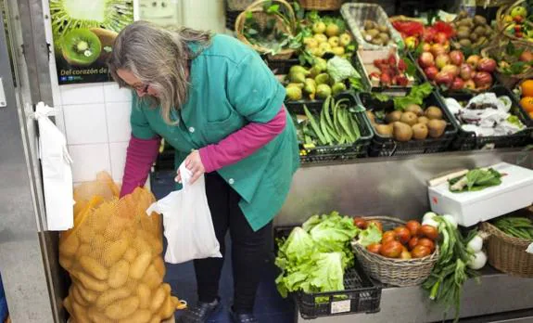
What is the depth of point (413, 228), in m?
2.588
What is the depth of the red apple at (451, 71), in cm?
339.5
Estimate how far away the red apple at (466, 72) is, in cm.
342.7
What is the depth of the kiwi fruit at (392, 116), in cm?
310.7
